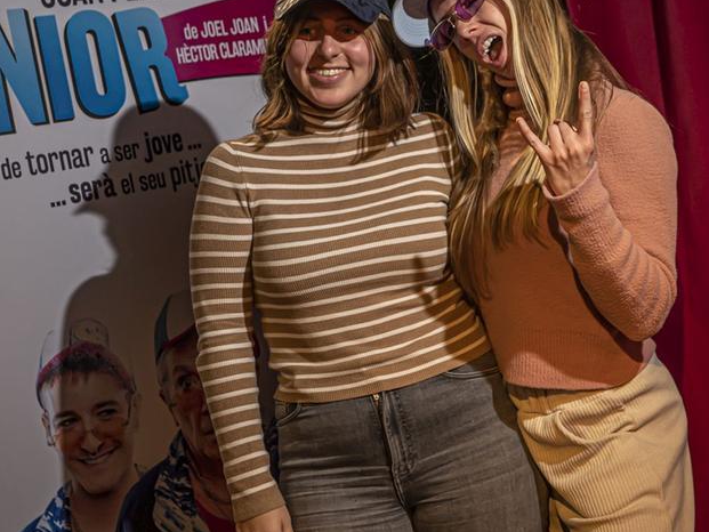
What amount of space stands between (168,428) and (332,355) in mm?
682

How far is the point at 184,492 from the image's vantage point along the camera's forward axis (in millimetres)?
2358

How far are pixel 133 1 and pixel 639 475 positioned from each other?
1.48m

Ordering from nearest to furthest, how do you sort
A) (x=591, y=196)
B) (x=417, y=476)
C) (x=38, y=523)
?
(x=591, y=196), (x=417, y=476), (x=38, y=523)

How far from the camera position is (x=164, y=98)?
2374mm

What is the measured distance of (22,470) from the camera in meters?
2.16

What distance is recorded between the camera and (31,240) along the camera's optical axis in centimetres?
219

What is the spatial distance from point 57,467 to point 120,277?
1.37 ft

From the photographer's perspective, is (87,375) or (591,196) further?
(87,375)

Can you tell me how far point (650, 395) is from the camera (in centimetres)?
174

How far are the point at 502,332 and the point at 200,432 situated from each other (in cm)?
87

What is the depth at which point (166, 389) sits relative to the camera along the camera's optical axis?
2.33 m

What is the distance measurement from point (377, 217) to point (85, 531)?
0.98 m

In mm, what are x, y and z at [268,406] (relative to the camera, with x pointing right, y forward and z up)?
(-199, 2459, -325)

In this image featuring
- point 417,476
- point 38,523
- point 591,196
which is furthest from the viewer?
point 38,523

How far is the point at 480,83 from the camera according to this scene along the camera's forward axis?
186 cm

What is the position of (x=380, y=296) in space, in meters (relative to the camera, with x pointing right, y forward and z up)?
(0.04, 1.80, -0.05)

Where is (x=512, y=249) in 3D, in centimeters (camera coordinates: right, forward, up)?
(26, 172, 3)

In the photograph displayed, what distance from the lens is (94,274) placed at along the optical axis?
89.2 inches

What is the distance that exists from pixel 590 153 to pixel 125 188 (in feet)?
3.85

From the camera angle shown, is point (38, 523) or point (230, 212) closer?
point (230, 212)

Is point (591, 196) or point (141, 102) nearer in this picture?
point (591, 196)

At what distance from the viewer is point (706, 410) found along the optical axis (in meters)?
2.20
